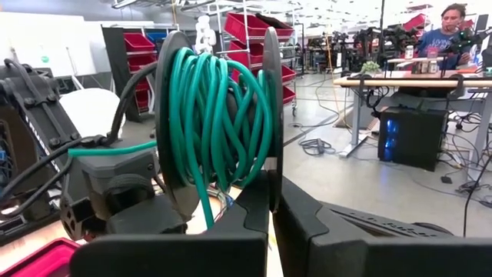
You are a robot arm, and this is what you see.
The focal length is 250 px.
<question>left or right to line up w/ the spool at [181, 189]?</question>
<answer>Left.</answer>
